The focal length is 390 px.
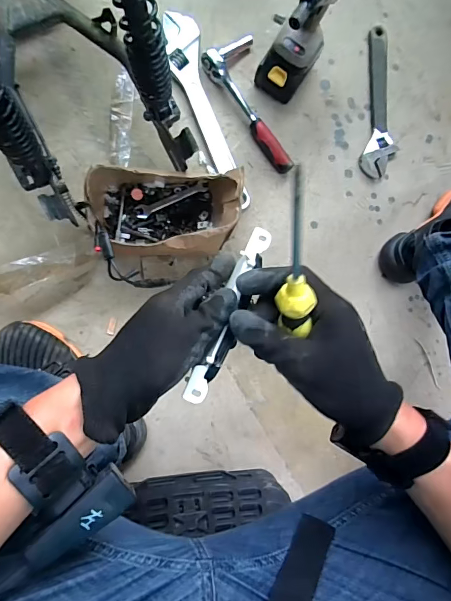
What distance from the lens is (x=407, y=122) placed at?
0.740 metres

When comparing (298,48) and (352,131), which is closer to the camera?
(298,48)

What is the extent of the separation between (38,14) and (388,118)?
23.41 inches

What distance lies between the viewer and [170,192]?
65.6 centimetres

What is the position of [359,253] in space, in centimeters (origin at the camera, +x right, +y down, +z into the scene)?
(24.5, -8.7, 71.3)

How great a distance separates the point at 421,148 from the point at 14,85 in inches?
27.60

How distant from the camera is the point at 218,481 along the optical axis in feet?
2.012

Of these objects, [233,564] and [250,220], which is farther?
[250,220]

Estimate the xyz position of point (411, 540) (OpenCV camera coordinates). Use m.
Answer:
(0.163, 0.211, 0.342)

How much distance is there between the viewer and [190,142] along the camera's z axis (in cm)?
54.2

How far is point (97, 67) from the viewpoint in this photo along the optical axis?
66.4 cm

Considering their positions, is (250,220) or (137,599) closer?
(137,599)

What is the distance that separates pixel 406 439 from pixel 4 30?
0.674 m

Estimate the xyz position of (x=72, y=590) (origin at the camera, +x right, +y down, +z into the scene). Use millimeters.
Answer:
(-112, 213, 286)

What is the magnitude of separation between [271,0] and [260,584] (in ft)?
2.954

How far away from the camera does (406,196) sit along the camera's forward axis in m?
0.734

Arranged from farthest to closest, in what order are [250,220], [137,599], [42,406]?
[250,220] > [137,599] > [42,406]

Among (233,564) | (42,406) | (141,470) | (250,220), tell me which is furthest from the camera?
(250,220)

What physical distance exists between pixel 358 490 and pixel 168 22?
75.2 cm

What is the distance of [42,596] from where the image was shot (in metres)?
0.274

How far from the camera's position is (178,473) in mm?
648

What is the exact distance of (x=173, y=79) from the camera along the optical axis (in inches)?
26.37

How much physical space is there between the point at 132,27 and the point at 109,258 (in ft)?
0.884
